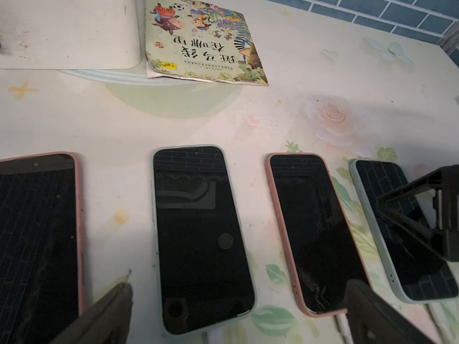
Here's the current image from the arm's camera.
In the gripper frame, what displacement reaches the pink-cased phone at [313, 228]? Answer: right: 7.3 cm, then down: 6.6 cm, then forward: 10.2 cm
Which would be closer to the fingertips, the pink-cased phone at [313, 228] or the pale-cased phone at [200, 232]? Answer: the pale-cased phone
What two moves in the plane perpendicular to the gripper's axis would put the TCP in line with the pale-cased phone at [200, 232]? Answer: left: 3.3 cm, then down: 5.0 cm
